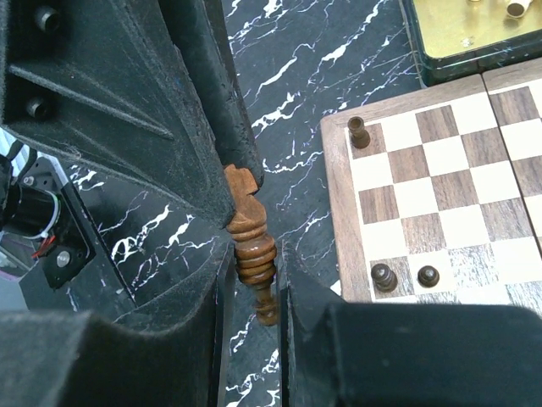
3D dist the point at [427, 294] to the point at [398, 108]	16.3 cm
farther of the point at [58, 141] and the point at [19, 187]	The point at [19, 187]
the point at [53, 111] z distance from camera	12.1 cm
